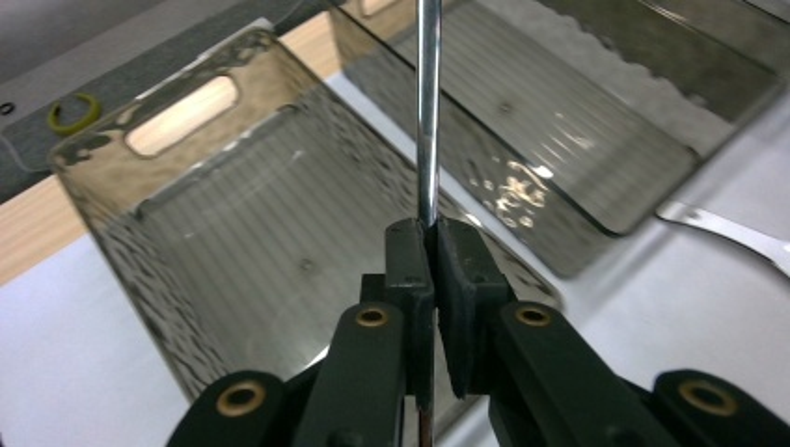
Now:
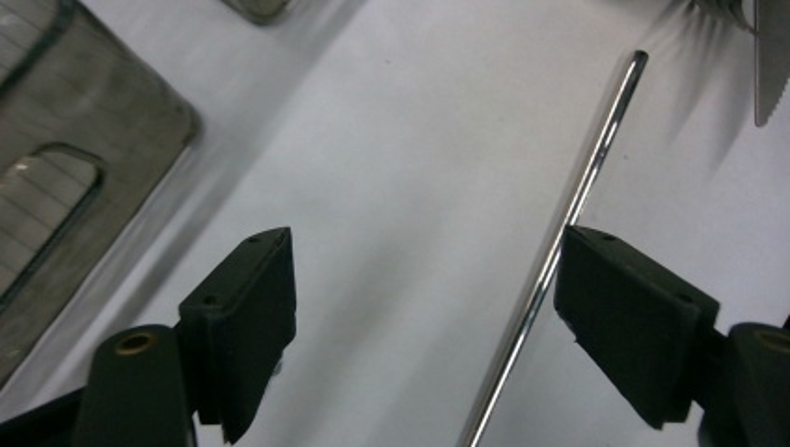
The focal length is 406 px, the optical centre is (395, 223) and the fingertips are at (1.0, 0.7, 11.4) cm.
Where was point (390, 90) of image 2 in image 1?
[649, 343]
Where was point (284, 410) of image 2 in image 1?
out of view
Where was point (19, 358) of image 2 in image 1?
out of view
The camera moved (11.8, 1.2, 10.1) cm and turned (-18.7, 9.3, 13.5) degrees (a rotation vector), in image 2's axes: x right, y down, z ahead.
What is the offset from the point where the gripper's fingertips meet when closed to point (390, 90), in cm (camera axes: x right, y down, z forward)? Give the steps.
Same point in image 1: (649, 343)
Lens distortion: small
With the camera's turn undone = (649, 343) rotated by (18.7, -9.3, -13.5) degrees = (565, 155)
Disparity in x = 565 - 390 = 175 px
Pixels from centre = 565 - 395 = 170 px
Depth = (focal length · move right - pixels from centre · move ahead) / disparity = (406 · 11.8 - 170 · 10.1) / 175 = (4790.8 - 1717) / 175 = 3073.8 / 175 = 17.6 cm
Right of the camera = (x - centre x) · depth / focal length = (390 - 395) · 17.6 / 406 = -0.2 cm
Down from the camera = (y - centre y) · depth / focal length = (90 - 223) · 17.6 / 406 = -5.8 cm
From the fingertips = (right, down, depth) - fingertips = (-0.2, -5.8, 17.6) - (1.0, 0.7, 11.4) = (-1.2, -6.5, 6.2) cm
Between the fingers? no
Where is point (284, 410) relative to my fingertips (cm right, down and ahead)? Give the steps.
Same point in image 1: out of view, so can't triangulate
Estimated depth ≈ 15.5 cm
Right of the camera = (x - centre x) · depth / focal length = (284 - 395) · 15.5 / 406 = -4.2 cm
Down from the camera = (y - centre y) · depth / focal length = (410 - 223) · 15.5 / 406 = 7.1 cm
From the fingertips = (right, down, depth) - fingertips = (-4.2, 7.1, 15.5) - (1.0, 0.7, 11.4) = (-5.2, 6.4, 4.1) cm
Between the fingers? no
